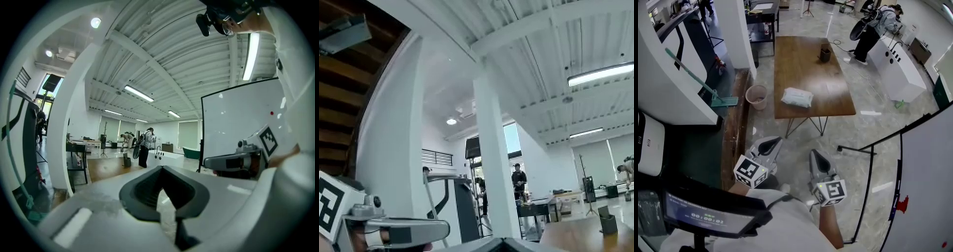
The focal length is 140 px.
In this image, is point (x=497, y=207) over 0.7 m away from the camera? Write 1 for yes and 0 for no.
1
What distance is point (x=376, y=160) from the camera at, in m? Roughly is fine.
Point (x=376, y=160) appears at a camera distance of 1.2 m.
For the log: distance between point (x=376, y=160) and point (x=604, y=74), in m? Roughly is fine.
Taking depth into account, point (x=376, y=160) and point (x=604, y=74) are 3.0 m apart.
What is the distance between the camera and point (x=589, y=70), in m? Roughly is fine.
Judging by eye, point (x=589, y=70) is 2.1 m from the camera.
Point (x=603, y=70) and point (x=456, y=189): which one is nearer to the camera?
Depth-wise, of point (x=603, y=70) and point (x=456, y=189), the nearer is point (x=456, y=189).
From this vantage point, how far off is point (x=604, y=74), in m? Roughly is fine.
Point (x=604, y=74) appears at a camera distance of 1.6 m.
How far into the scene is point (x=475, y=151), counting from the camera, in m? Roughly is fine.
In camera coordinates, point (x=475, y=151) has a depth of 2.2 m.
